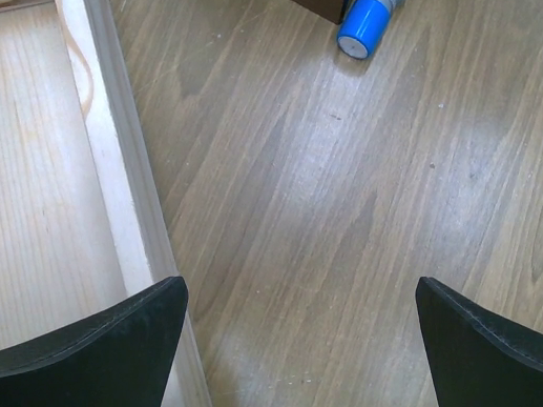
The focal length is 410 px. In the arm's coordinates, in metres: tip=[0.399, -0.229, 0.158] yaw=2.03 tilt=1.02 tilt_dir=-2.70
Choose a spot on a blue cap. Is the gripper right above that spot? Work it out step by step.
Blue cap: pixel (368, 20)
Where the gripper would land: (302, 291)
Offset right in the picture ~ 0.043 m
Offset up in the picture ~ 0.180 m
Picture right, in the arm's axes = (cos(yaw), sin(yaw)) = (cos(2.03), sin(2.03)) = (-0.443, 0.896)
Picture up, in the arm's axes = (-sin(yaw), cos(yaw)) = (-0.896, -0.443)
Move = offset right * picture right + offset up * picture up = 0.043 * (-0.443, 0.896) + 0.180 * (-0.896, -0.443) = (-0.180, -0.041) m
Target = tip + move = (0.399, -0.229) + (-0.180, -0.041) = (0.219, -0.270) m
Length of the move = sqrt((-0.180)**2 + (-0.041)**2) = 0.185 m
Lined up (within 0.02 m)? 0.185 >= 0.02, so no
